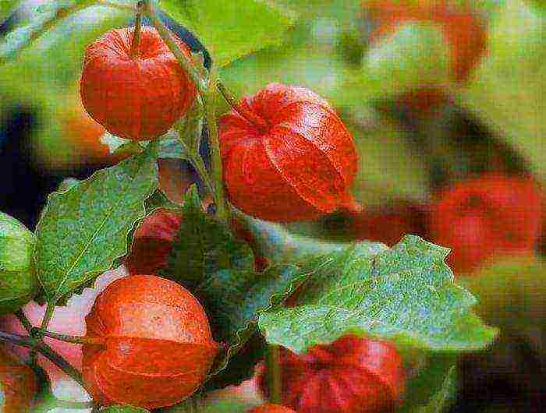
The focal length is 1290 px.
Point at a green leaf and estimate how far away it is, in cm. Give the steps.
Pixel: (383, 303)
Edge pixels: (261, 315), (474, 298)
Apparent size = √((474 - 261)² + (315 - 298)²) = 214 px
Real size ≈ 6.2 cm
Depth = focal length × real size / apparent size = 1290 × 6.2 / 214 = 37.4 cm
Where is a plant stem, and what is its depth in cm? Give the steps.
Pixel: (215, 149)
Edge pixels: (212, 71), (221, 220)
Apparent size = √((221 - 212)² + (220 - 71)²) = 149 px
Real size ≈ 4.8 cm
Depth = focal length × real size / apparent size = 1290 × 4.8 / 149 = 41.6 cm
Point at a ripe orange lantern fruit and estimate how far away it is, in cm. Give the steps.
Pixel: (286, 155)
Edge pixels: (238, 107), (353, 208)
Apparent size = √((353 - 238)² + (208 - 107)²) = 153 px
Real size ≈ 5.0 cm
Depth = focal length × real size / apparent size = 1290 × 5.0 / 153 = 42.2 cm
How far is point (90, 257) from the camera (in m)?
0.405
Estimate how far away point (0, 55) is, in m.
0.392
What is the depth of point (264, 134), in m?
0.425
